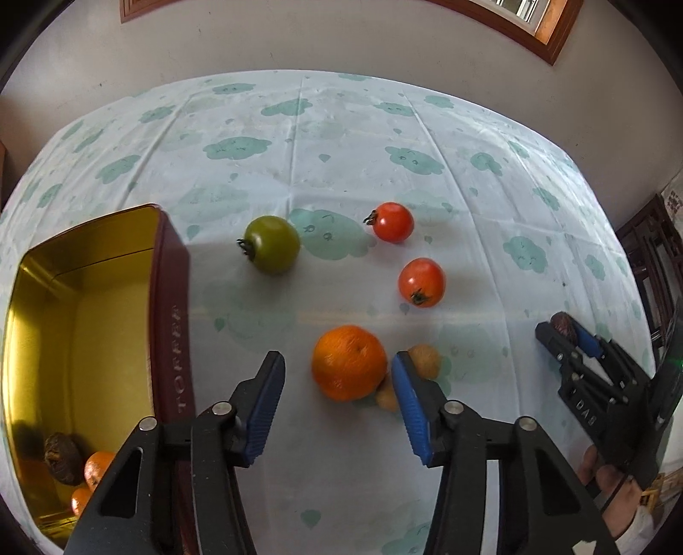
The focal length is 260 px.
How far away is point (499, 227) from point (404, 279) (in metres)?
0.151

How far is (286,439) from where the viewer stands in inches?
5.13

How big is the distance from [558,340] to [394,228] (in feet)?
0.528

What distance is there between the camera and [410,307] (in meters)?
0.177

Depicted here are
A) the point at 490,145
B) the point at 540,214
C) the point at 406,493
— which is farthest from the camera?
the point at 490,145

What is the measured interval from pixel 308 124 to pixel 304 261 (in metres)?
0.184

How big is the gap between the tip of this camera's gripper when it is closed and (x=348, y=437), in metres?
0.051

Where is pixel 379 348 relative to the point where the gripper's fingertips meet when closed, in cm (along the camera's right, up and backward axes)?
(2.1, 0.4, -0.4)

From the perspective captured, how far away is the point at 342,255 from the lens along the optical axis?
186 mm

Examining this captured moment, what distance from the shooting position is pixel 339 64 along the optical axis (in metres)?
0.619

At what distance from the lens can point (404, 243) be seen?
0.200 metres

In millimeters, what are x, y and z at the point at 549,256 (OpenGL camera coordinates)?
(239, 38, -229)

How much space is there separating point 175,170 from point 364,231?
0.195 m

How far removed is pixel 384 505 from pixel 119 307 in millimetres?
223

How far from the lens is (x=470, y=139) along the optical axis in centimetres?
30.5

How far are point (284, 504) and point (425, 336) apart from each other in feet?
0.463

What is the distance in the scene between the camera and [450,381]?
158 mm

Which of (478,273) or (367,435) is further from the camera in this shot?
(478,273)

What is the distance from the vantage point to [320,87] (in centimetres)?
30.8

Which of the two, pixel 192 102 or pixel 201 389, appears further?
pixel 192 102

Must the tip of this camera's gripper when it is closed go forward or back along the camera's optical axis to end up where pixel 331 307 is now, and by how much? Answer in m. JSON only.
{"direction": "forward", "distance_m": 0.038}

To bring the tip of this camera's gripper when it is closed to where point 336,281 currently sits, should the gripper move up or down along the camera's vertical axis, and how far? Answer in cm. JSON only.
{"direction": "up", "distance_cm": 4.1}

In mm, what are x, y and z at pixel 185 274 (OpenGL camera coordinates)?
(-104, 11, -156)

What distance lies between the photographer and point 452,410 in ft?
0.244

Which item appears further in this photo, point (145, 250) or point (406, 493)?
point (145, 250)

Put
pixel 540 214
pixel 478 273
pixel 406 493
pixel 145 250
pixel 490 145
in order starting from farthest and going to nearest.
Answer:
pixel 490 145 > pixel 540 214 > pixel 478 273 > pixel 145 250 > pixel 406 493

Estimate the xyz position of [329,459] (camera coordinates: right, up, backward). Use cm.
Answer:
(-0.6, -9.7, -12.9)
